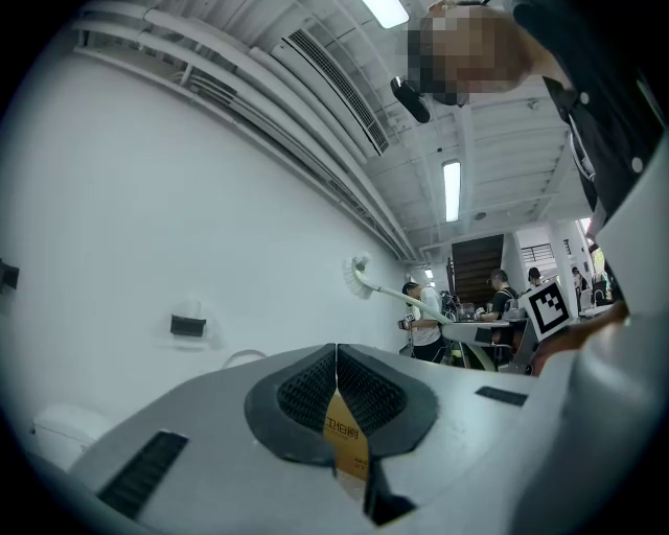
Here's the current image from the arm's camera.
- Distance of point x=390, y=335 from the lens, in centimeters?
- 294.5cm
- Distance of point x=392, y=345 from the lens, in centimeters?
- 296.4cm
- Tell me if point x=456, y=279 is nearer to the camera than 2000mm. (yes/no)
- no
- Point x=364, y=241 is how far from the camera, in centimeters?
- 270.8cm
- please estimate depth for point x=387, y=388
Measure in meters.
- 0.060m
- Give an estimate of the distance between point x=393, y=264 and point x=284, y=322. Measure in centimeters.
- 336.2cm
